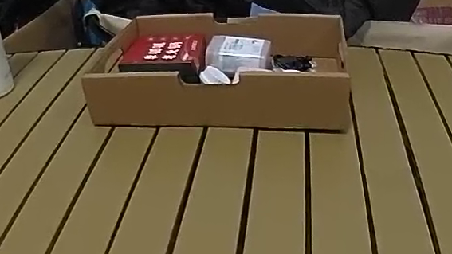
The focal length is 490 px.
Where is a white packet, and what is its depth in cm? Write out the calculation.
Location: (239, 50)
Edge pixels: (206, 55), (269, 58)
Span in pixels = √((269 − 206)² + (58 − 55)²) = 63 px
Actual span ≈ 8.4 cm
Distance from the camera = focal length × actual span ÷ span in pixels = 490 × 8.4 ÷ 63 = 65.3 cm
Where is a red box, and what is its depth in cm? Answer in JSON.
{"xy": [163, 52], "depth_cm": 68.2}
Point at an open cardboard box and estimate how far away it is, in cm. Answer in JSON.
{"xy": [218, 106], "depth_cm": 55.1}
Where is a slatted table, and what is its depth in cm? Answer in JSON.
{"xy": [273, 213], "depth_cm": 45.5}
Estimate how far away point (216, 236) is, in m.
0.433
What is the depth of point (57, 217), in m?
0.468
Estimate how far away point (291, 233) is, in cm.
43.3
